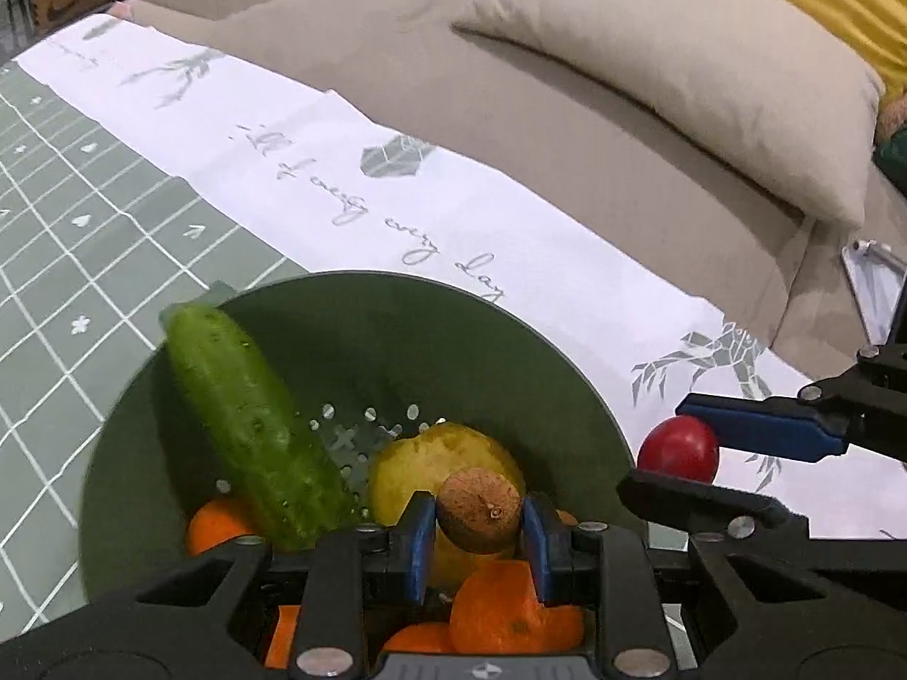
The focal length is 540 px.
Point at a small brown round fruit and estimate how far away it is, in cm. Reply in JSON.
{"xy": [479, 509], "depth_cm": 14.3}
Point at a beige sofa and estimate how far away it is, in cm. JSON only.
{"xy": [592, 133], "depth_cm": 42.3}
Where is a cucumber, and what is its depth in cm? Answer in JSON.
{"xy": [252, 430], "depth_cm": 17.0}
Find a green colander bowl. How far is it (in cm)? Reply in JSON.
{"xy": [143, 444], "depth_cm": 17.6}
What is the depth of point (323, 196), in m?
0.341
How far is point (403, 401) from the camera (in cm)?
25.4
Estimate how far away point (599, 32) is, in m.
0.413
